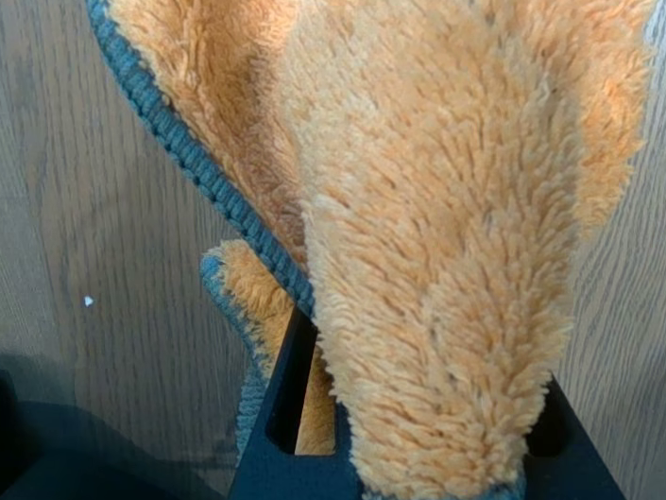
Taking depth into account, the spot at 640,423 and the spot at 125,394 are 430 mm apart.
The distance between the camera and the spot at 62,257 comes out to 467 mm.
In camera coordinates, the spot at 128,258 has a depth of 462 mm.
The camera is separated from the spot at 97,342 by 494 mm.
